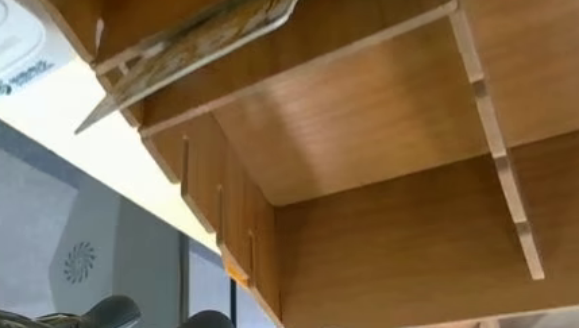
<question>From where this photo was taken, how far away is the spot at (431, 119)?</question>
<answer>Approximately 0.234 m.</answer>
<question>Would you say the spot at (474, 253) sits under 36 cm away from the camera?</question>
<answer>Yes.</answer>
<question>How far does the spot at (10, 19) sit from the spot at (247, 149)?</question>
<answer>Approximately 0.109 m.</answer>
